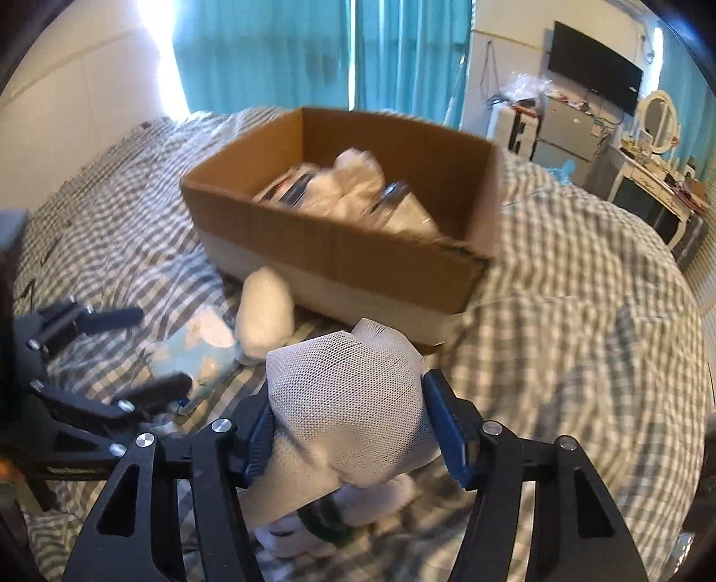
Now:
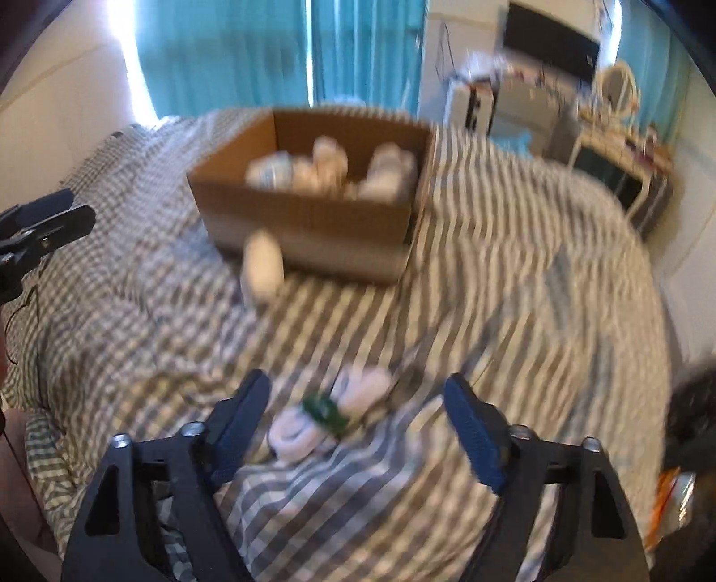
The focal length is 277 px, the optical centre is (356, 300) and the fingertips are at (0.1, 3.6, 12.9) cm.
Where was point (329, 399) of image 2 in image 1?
[330, 505]
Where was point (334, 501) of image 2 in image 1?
out of view
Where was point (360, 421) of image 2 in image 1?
[367, 528]
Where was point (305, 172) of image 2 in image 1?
[330, 190]
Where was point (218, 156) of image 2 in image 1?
[223, 158]
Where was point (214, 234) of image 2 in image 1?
[214, 256]
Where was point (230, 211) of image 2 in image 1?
[232, 229]
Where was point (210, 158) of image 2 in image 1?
[215, 159]
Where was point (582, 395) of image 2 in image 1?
[624, 493]
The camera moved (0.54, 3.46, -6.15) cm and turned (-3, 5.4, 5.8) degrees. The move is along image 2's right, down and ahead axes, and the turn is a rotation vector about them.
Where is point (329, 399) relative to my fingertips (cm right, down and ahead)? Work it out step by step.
Match in image 1: (330, 505)
Lens distortion: too large to triangulate
Depth by eye ≈ 17.9 cm
Right of the camera ≈ -1.9 cm
Down from the camera ≈ 6.7 cm
Offset = (right, down, depth) - fingertips = (-1.9, 6.7, 17.9) - (0.1, 3.6, 12.9) = (-2.0, 3.1, 5.0) cm
Is that point where the fingertips would close? no
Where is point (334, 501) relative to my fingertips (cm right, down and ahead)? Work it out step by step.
Match in image 1: out of view, so can't triangulate
Depth by eye ≈ 13.5 cm
Right of the camera ≈ -1.4 cm
Down from the camera ≈ 12.1 cm
Offset = (right, down, depth) - fingertips = (-1.4, 12.1, 13.5) - (0.1, 3.6, 12.9) = (-1.5, 8.5, 0.6) cm
Is that point where the fingertips would close? no
